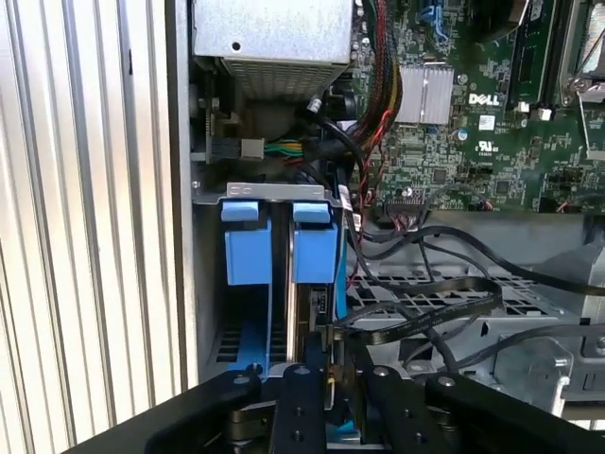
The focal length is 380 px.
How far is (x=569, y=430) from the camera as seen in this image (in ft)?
0.26

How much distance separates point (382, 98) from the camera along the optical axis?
233 mm

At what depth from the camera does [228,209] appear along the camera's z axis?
16.7 centimetres

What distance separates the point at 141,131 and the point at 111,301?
0.15 metres

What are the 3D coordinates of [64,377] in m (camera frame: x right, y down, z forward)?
(-0.218, 0.134, 0.340)

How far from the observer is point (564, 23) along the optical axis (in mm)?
292

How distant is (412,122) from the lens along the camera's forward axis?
298 millimetres

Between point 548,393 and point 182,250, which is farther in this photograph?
point 548,393

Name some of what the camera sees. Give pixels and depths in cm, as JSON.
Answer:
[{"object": "blue carrier", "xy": [312, 250], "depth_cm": 17.7}]

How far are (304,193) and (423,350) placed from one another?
152mm

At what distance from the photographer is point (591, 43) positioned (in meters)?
0.30

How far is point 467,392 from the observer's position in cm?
9.6

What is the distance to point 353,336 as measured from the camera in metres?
0.15

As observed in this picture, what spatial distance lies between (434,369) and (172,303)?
224 mm

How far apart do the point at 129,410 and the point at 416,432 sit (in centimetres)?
35.6

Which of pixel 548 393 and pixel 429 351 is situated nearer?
pixel 548 393

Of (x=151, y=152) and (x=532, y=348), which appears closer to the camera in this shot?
(x=532, y=348)

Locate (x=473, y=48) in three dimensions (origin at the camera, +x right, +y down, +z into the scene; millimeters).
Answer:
(136, -145, 293)
